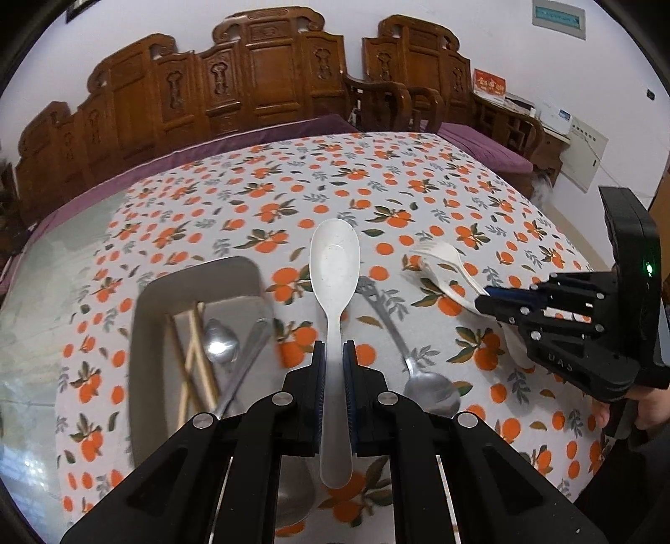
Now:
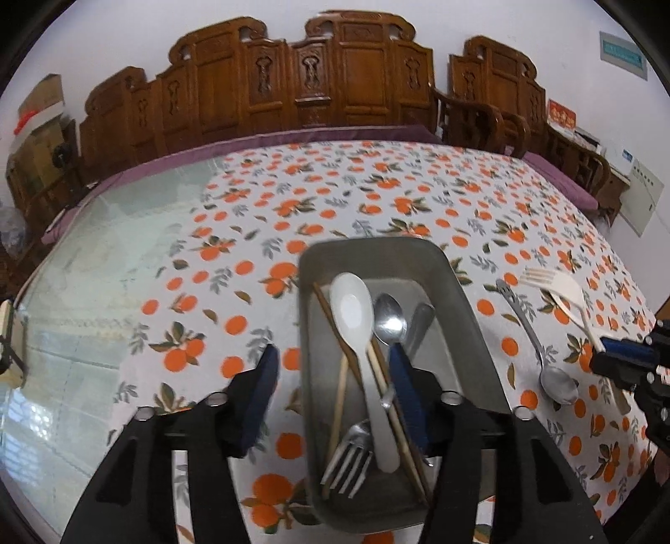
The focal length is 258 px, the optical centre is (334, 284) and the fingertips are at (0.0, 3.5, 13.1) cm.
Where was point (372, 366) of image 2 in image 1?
[203, 390]
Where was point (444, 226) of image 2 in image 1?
[307, 226]
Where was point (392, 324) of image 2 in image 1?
[215, 349]
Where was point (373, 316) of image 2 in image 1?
[200, 344]
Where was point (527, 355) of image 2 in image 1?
[390, 362]
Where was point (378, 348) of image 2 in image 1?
[211, 372]
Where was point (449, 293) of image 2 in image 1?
[265, 311]
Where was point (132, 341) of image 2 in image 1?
[60, 381]
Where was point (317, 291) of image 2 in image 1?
[169, 322]
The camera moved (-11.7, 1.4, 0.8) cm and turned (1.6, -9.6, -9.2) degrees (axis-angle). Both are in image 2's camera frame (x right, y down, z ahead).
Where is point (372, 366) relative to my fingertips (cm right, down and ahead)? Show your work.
Match in image 1: (203, 390)
Lens distortion: too large to triangulate
Depth by eye: about 18.8 cm
Right of the camera: about 2.9 cm
Down from the camera: about 6.2 cm
From the fingertips = (right, down, depth) - fingertips = (2.9, 6.2, 18.8) - (0.0, 3.5, 13.1) = (2.9, 2.7, 5.7) cm
Between the fingers? no
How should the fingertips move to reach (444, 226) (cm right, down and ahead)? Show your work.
Match in image 1: (307, 226)
Lens distortion: too large to triangulate
Depth by eye: about 31.9 cm
Right of the camera: about 14.8 cm
Down from the camera: about -7.9 cm
From the fingertips = (right, down, depth) - fingertips = (14.8, -7.9, 31.9) - (0.0, 3.5, 13.1) = (14.8, -11.4, 18.8) cm
Between the fingers? no
